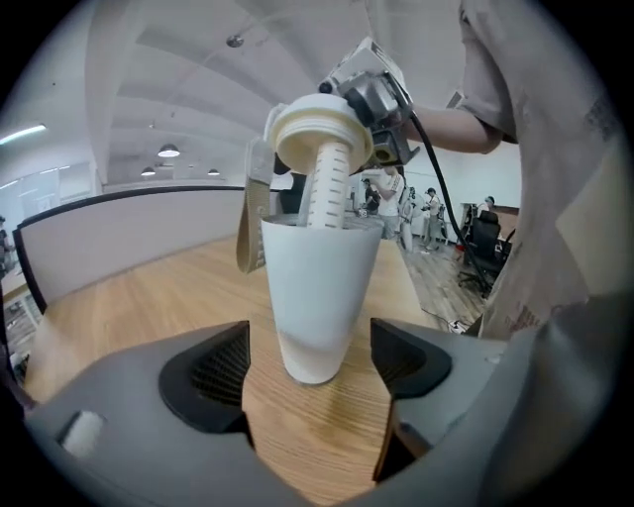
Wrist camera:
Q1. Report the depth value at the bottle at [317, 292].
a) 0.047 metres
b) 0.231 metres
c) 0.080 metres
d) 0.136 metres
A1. c

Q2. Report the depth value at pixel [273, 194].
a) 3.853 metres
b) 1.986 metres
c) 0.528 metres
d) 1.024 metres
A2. d

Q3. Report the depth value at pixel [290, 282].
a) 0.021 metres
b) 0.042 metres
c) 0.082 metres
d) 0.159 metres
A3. c

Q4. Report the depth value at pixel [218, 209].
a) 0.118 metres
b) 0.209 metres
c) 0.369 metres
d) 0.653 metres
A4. d

